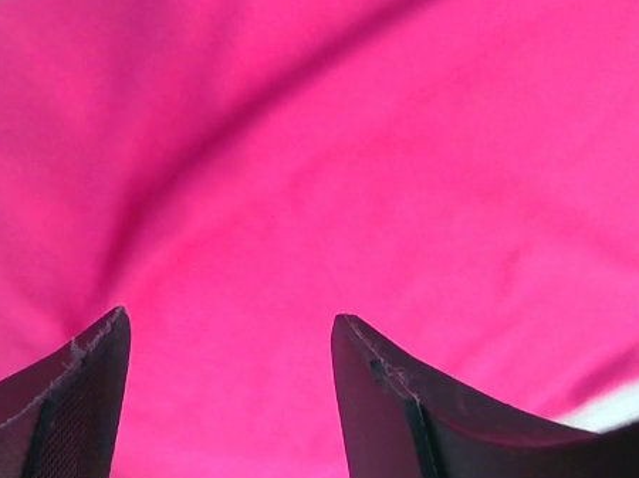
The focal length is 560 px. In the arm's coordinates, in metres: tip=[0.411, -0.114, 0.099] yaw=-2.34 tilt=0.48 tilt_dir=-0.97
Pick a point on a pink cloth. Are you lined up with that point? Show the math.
Pink cloth: at (243, 125)
Spot straight below the gripper: (214, 216)
Gap right in the picture: about 0.010 m
Gap up in the picture: about 0.037 m
Picture right, in the arm's axes = (cos(yaw), sin(yaw)) = (cos(-2.34), sin(-2.34)) = (-0.696, -0.718)
Picture up, in the arm's axes = (-sin(yaw), cos(yaw)) = (0.718, -0.696)
Move = gap right * picture right + gap up * picture up = 0.010 * (-0.696, -0.718) + 0.037 * (0.718, -0.696) = (0.020, -0.033) m
Target = tip + move = (0.411, -0.114) + (0.020, -0.033) = (0.431, -0.147) m
Length of the move = sqrt(0.020^2 + (-0.033)^2) = 0.039 m
Lined up (within 0.02 m)? 0.039 >= 0.02, so no
